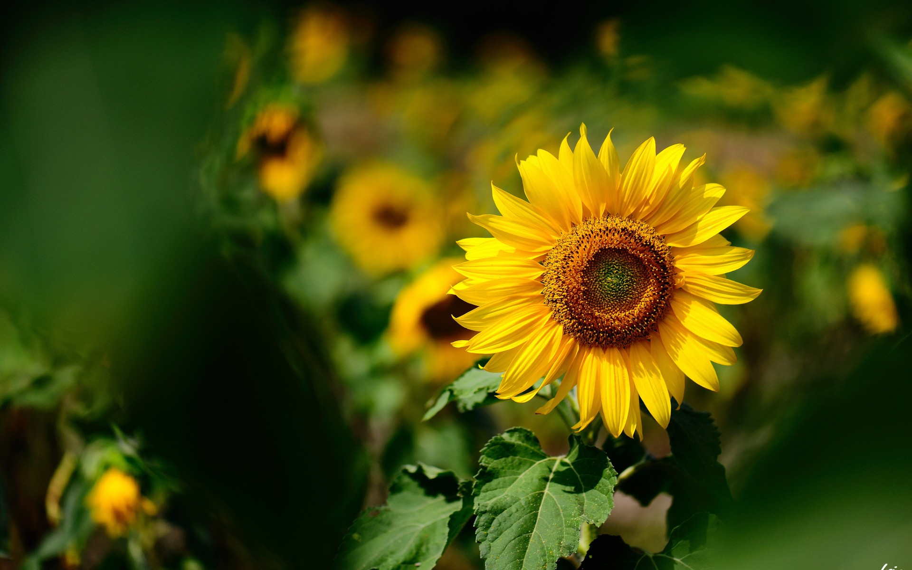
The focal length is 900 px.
Question: Can you estimate how wide the sunflower center disc at pixel <609, 281> actually is?
Answer: roughly 3 inches

Question: Does the sunflower at pixel <604, 284> measure less than 3 inches from side to side? Write 1 for yes and 0 for no.
Answer: 0

Question: What distance separates the yellow sunflower petal at pixel <589, 176> from the camera?
Answer: Depth: 17 inches.

